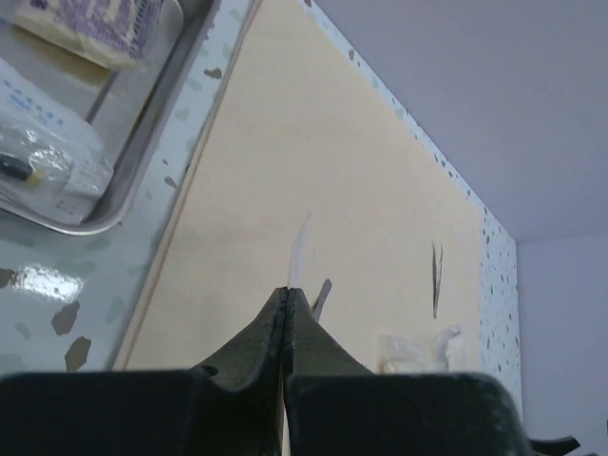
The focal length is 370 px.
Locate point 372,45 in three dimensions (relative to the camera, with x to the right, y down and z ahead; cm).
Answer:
(8.6, -25.6, 50.6)

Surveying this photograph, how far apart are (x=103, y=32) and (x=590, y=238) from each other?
103.0cm

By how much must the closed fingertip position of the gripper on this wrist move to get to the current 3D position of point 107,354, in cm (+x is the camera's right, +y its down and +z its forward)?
(-12.0, 5.4, 8.4)

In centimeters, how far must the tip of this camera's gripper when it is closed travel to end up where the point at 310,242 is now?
23.4

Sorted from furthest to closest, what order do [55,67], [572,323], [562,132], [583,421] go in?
[572,323], [583,421], [562,132], [55,67]

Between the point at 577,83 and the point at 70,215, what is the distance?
613 mm

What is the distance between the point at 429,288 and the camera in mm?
565

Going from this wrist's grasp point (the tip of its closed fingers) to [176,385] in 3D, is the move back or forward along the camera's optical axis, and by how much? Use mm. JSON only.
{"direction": "back", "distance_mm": 115}

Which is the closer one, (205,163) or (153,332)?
(153,332)

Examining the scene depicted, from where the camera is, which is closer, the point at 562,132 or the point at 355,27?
the point at 355,27

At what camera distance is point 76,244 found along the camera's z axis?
0.755ft

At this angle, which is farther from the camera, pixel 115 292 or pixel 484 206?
pixel 484 206

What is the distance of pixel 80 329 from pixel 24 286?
0.039 meters

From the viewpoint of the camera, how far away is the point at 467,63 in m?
0.505

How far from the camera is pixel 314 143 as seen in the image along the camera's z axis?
1.348ft

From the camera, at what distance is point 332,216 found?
41.4 cm

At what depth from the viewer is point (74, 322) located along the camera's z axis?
0.223 meters

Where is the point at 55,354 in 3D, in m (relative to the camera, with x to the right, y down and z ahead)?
(-0.148, 0.072, 0.213)

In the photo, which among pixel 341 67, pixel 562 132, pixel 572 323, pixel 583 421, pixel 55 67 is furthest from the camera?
pixel 572 323

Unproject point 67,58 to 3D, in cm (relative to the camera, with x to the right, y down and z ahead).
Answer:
(-16.0, -11.4, 24.2)

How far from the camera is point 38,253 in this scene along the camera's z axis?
0.704ft

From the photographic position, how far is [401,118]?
586 mm

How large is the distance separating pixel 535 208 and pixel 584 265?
19.9 centimetres

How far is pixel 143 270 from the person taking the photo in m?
0.257

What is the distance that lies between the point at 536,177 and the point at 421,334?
42.1 centimetres

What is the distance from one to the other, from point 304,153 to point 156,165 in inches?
6.48

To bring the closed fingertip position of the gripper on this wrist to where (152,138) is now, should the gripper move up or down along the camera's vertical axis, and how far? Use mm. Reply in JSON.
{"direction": "up", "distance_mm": 83}
